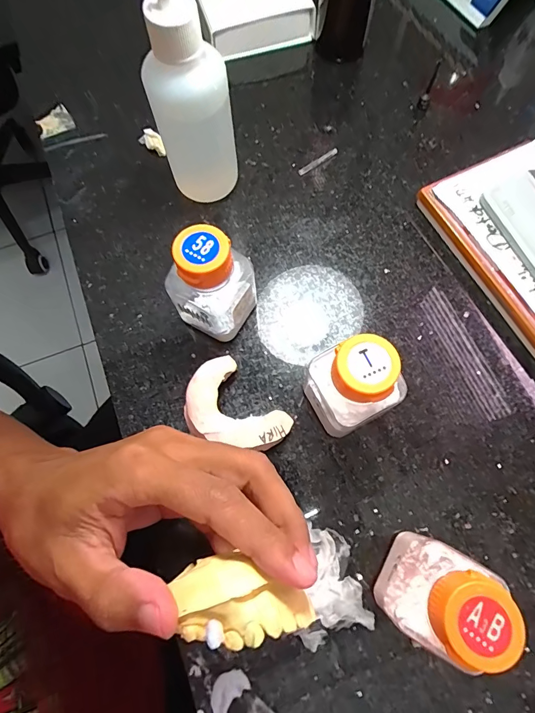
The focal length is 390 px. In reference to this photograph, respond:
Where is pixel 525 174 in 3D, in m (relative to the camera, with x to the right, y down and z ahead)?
(0.172, -0.121, 0.259)

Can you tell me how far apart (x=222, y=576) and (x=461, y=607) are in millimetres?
90

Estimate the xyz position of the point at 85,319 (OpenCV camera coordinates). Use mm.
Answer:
(-688, -141, 1465)

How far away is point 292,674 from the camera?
19.8 centimetres

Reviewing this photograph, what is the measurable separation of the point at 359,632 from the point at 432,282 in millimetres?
215

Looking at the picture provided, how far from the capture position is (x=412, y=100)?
1.043 ft

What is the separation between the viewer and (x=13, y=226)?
121.6cm

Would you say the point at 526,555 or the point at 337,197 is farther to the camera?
the point at 337,197

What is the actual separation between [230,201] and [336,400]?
0.569ft

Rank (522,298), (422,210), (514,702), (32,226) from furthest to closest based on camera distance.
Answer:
(32,226) → (422,210) → (522,298) → (514,702)

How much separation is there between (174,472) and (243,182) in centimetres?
22.7

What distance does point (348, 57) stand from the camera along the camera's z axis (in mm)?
335

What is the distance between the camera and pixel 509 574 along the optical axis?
0.690ft

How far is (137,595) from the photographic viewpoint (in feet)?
0.452

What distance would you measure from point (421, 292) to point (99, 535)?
0.771 ft

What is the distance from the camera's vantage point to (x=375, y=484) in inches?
8.89

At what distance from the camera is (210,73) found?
0.207m

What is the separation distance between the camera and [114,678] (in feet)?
1.247

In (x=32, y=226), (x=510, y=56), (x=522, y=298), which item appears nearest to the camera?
(x=522, y=298)

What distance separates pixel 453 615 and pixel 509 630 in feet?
0.065

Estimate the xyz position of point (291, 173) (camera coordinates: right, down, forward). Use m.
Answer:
(0.018, -0.141, 0.298)

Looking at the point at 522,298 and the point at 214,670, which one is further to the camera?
the point at 522,298
